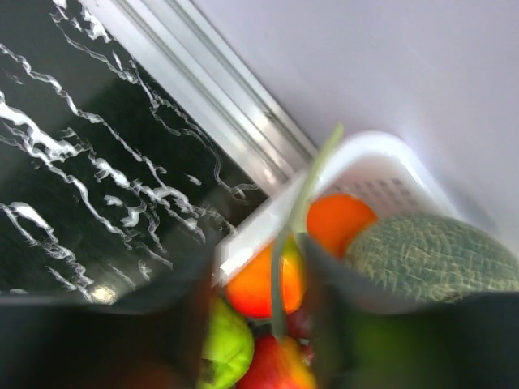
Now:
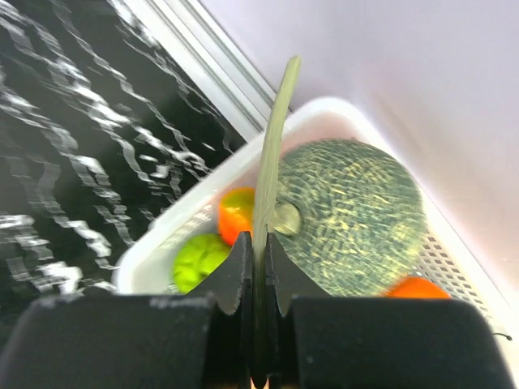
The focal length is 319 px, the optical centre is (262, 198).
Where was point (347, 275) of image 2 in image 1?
out of view
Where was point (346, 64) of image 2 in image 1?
[416, 98]
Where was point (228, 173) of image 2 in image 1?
[240, 253]
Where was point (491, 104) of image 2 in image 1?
out of view
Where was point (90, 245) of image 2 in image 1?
hidden
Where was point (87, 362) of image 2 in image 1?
on the gripper
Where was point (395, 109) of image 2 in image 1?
[485, 167]
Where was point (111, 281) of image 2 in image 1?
hidden
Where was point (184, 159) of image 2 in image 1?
[162, 198]
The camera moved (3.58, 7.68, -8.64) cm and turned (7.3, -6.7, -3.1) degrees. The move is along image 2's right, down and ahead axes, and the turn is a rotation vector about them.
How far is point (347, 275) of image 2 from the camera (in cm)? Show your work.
Match in image 1: out of view, so can't triangulate
Depth: about 16.0 cm
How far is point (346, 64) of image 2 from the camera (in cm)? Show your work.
Match in image 1: (416, 98)
Lens distortion: small
Without the rotation = (416, 98) rotated by (-7.3, 6.7, 3.1) degrees = (464, 146)
Parallax in x = 464 - 346 = 118 px
Pixels from centre = 464 - 262 = 202 px
Depth = (focal length * move right - pixels from centre * move ahead) / parallax = (319 * 3.58 - 202 * (-8.64)) / 118 = (1142.02 - (-1745.28)) / 118 = 2887.3 / 118 = 24.5 cm
